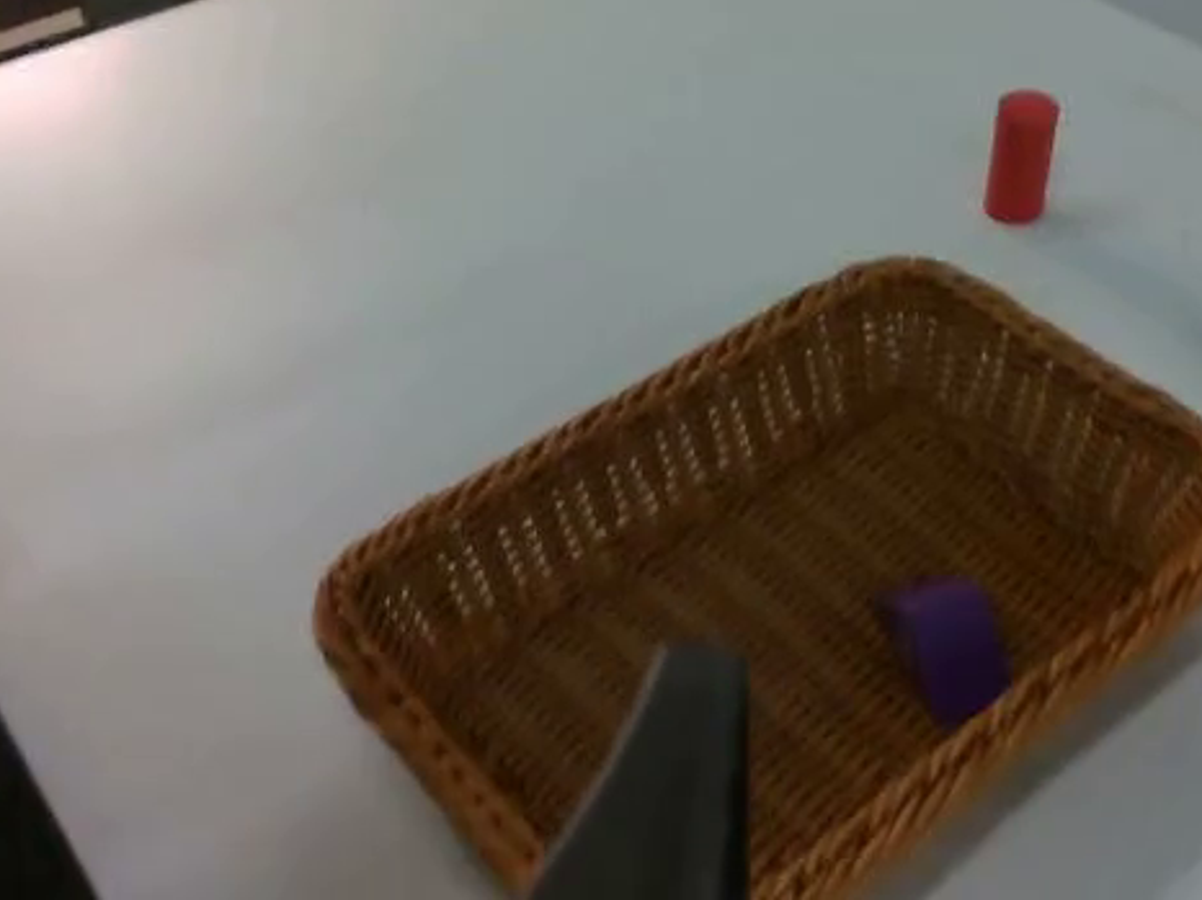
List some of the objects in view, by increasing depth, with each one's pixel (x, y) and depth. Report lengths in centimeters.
purple block: [945, 630], 52.9 cm
red cylinder: [1017, 181], 76.1 cm

